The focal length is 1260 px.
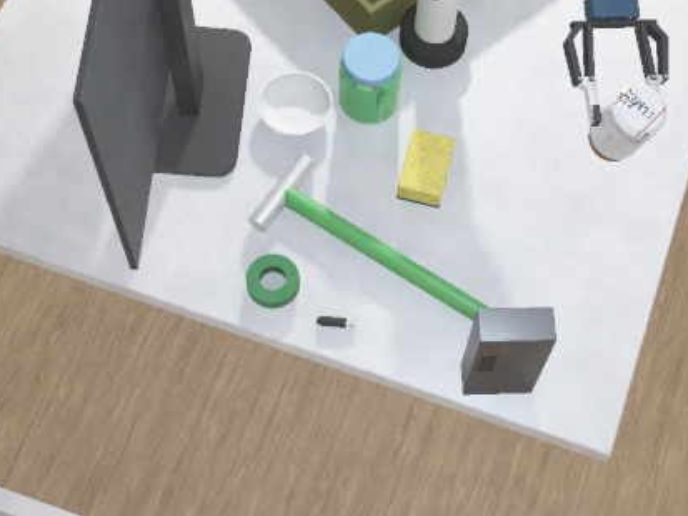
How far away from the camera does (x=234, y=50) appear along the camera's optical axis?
1.668 metres

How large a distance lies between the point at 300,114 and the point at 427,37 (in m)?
0.193

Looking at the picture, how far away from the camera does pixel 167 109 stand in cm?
163.0

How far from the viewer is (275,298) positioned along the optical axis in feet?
4.968

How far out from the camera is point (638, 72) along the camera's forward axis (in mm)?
1679

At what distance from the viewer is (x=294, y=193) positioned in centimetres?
156.6

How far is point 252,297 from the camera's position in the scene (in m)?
1.525

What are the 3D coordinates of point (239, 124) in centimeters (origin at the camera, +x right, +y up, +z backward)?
(-13.3, 17.1, -162.3)

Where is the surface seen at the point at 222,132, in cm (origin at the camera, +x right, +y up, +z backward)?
(-15.4, 16.0, -161.8)

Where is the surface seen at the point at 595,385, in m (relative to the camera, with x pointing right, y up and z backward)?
(0.302, -0.153, -1.495)

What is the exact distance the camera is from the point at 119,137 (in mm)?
1268

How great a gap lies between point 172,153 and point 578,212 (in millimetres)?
519

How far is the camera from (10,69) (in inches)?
65.43

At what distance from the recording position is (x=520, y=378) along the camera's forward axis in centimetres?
143.8
